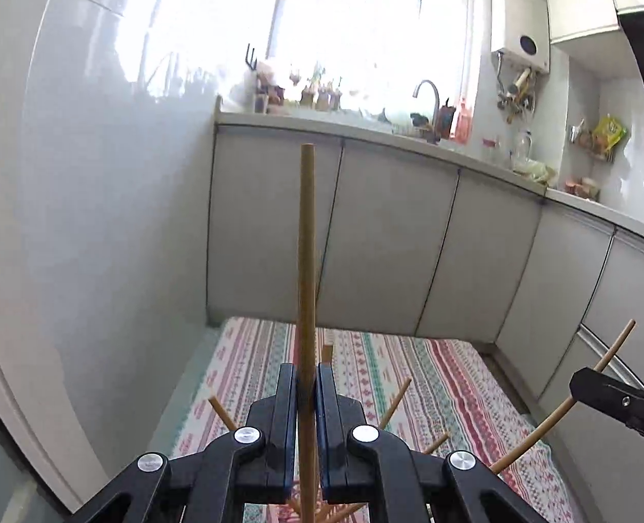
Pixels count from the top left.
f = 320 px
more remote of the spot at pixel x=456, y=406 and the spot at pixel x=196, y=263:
The spot at pixel x=196, y=263
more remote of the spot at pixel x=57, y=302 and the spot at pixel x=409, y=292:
The spot at pixel x=409, y=292
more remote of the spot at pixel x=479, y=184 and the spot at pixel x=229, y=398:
The spot at pixel x=479, y=184
